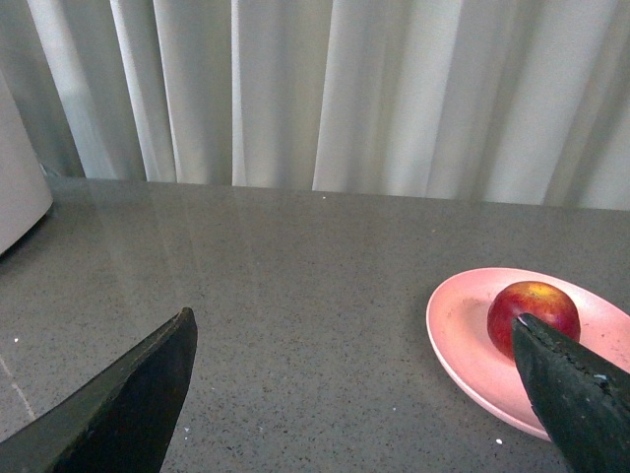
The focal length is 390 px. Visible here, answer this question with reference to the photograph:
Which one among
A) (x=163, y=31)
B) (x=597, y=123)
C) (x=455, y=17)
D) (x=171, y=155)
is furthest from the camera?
(x=171, y=155)

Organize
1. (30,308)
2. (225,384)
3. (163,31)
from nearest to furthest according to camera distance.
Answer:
(225,384)
(30,308)
(163,31)

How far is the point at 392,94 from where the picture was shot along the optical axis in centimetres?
65.1

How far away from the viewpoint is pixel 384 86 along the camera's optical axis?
646 millimetres

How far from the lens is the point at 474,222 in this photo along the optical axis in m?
0.645

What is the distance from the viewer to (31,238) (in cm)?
59.7

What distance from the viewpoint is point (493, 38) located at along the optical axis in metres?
0.575

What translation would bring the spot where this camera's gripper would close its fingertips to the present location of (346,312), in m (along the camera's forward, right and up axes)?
(0.355, 0.029, -0.060)

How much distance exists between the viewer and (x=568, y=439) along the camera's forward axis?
0.264 ft

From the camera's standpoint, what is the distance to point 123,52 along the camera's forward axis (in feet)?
2.020

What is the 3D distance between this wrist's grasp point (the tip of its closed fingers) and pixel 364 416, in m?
0.277

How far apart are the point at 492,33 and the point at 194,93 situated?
47.6 centimetres

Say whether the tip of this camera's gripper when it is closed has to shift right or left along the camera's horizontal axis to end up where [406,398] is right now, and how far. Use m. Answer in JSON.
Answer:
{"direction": "right", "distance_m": 0.075}

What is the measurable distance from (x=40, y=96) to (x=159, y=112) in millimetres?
241

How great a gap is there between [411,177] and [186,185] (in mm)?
431

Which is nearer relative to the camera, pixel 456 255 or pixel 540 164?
pixel 456 255

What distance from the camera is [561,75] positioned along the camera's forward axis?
0.584 metres

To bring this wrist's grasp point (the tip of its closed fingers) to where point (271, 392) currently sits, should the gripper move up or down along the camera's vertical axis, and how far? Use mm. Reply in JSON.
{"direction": "down", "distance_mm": 118}

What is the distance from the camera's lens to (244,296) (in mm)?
481

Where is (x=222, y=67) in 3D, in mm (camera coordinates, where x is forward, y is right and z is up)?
(655, -153, 292)

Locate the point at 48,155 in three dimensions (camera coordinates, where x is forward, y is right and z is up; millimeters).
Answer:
(782, -534, 175)

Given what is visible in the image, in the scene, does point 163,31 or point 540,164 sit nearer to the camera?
point 163,31

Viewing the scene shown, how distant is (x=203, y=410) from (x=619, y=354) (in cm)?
41.3

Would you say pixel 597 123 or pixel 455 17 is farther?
pixel 597 123

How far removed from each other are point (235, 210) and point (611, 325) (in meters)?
0.548

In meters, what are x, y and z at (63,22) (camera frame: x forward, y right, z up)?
(0.610, -0.393, 0.345)

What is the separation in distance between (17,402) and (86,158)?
54.2 cm
